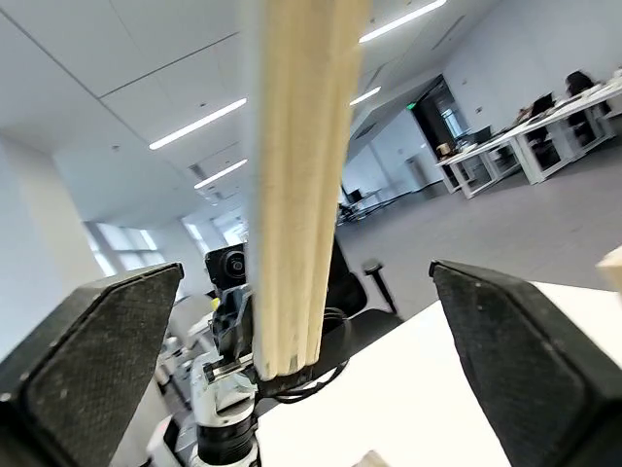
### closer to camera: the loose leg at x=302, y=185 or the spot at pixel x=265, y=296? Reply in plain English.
The loose leg at x=302, y=185 and the spot at pixel x=265, y=296 differ in depth, and the closer of them is the loose leg at x=302, y=185.

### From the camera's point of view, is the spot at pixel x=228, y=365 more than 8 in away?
yes

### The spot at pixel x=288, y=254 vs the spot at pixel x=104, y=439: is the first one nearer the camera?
no

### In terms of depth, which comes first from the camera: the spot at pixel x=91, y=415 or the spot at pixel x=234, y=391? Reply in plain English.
Depth-wise, of the spot at pixel x=91, y=415 and the spot at pixel x=234, y=391, the nearer is the spot at pixel x=91, y=415.

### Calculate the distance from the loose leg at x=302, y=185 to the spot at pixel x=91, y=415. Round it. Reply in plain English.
The loose leg at x=302, y=185 and the spot at pixel x=91, y=415 are 4 in apart.

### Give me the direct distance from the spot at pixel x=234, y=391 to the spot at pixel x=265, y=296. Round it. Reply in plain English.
The straight-line distance between the spot at pixel x=234, y=391 and the spot at pixel x=265, y=296 is 7 in.

